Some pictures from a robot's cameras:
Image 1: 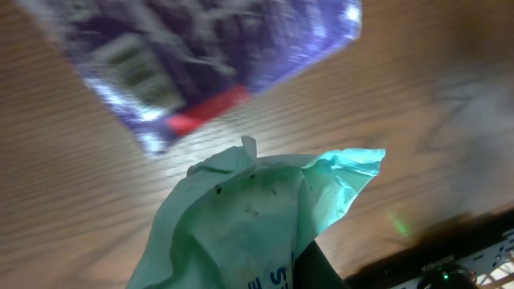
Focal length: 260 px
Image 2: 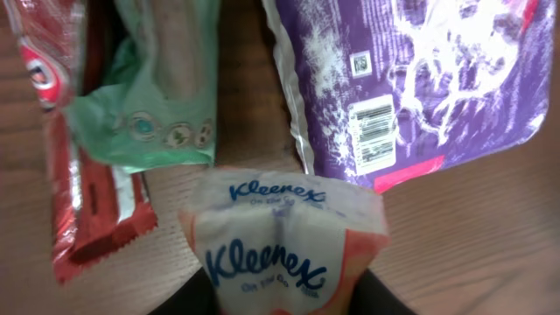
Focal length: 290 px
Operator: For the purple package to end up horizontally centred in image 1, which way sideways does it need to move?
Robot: right
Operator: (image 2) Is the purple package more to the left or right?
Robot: right
